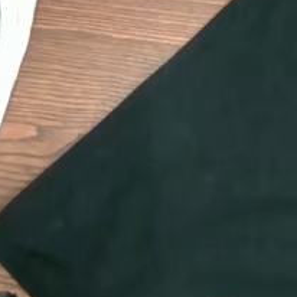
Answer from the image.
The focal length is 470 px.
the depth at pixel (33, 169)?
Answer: 39.4 cm.
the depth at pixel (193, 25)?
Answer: 42.5 cm.
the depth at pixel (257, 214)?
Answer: 40.6 cm.
